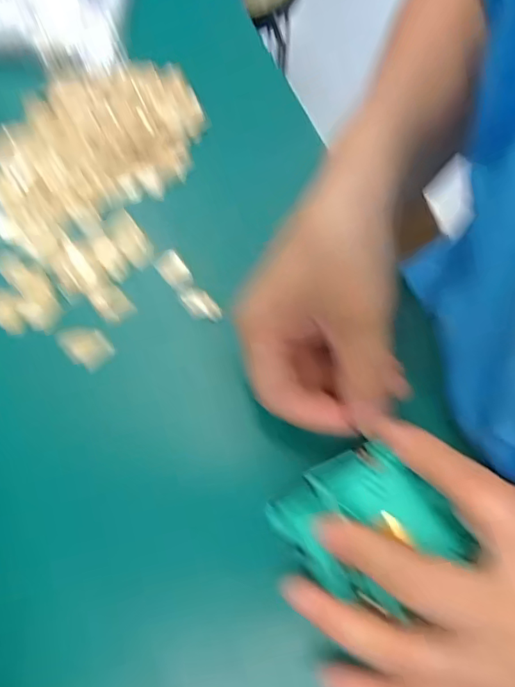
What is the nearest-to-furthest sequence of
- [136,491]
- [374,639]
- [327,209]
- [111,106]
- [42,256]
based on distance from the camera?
1. [374,639]
2. [327,209]
3. [42,256]
4. [111,106]
5. [136,491]

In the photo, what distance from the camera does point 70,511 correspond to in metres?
0.611

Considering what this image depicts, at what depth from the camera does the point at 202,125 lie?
369mm

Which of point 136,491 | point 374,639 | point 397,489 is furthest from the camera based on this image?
point 136,491

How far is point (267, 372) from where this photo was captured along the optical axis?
246 mm

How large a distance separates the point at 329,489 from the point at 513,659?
8.9cm

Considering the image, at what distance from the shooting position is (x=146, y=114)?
36.6 cm

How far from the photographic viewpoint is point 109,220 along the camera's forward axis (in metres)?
0.332

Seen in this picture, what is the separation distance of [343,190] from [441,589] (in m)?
0.177

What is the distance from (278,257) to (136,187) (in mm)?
148

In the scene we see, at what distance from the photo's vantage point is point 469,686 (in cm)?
18.5

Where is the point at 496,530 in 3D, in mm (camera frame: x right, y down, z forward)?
(90, 72, 198)

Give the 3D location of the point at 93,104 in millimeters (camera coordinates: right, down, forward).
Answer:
(-117, -166, 369)

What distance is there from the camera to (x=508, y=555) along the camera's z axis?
0.190m

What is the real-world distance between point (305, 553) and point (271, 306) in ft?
0.391

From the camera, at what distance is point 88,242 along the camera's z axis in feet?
1.062

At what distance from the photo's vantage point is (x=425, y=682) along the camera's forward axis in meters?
0.188

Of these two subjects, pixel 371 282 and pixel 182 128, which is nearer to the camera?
pixel 371 282

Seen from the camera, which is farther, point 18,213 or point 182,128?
point 182,128

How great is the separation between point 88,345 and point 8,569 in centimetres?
42.7

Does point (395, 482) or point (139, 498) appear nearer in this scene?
point (395, 482)

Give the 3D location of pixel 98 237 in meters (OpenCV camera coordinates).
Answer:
(-0.102, -0.066, 0.324)

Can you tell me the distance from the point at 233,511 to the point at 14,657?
0.325m
